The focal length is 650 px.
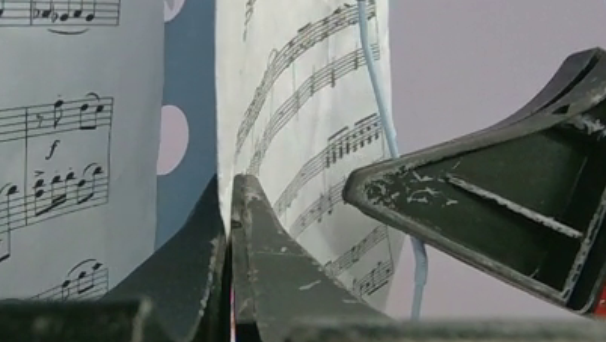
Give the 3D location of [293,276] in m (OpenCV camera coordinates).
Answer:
(-0.002, 0.015, 0.093)

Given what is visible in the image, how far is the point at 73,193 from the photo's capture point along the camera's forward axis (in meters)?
0.154

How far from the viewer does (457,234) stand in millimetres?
242

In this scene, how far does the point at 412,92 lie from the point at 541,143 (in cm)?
38.6

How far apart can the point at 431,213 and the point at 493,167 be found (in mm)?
27

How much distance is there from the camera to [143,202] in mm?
177

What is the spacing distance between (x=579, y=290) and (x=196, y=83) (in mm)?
149

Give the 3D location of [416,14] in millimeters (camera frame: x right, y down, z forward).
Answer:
(103, -144, 599)

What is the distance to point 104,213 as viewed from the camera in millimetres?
115

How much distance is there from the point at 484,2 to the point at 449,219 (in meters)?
0.399

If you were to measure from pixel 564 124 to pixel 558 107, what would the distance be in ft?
0.046

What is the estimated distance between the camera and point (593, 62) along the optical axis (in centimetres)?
26.9

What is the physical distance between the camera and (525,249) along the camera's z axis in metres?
0.246

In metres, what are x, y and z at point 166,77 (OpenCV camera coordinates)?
(-0.038, -0.026, 0.175)

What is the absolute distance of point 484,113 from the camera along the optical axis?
612mm

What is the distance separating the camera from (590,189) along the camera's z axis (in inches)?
9.55

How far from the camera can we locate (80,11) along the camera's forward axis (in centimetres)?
14.3
